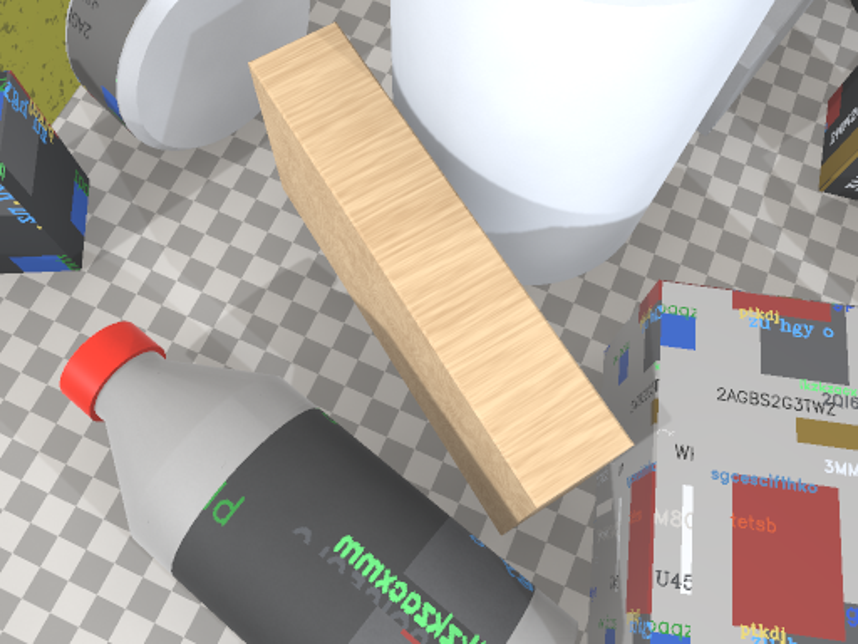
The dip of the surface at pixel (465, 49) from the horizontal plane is 90 deg.
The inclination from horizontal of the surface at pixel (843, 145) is 90 deg.
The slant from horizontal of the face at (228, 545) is 26 deg.
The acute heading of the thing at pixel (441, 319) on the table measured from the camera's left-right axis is 58 deg.
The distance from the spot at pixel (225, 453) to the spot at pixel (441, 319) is 6.8 cm.
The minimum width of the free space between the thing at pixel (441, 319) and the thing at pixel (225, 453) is 1.0 cm.
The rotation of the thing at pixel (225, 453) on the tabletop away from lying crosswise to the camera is 39 deg.
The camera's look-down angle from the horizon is 70 deg.
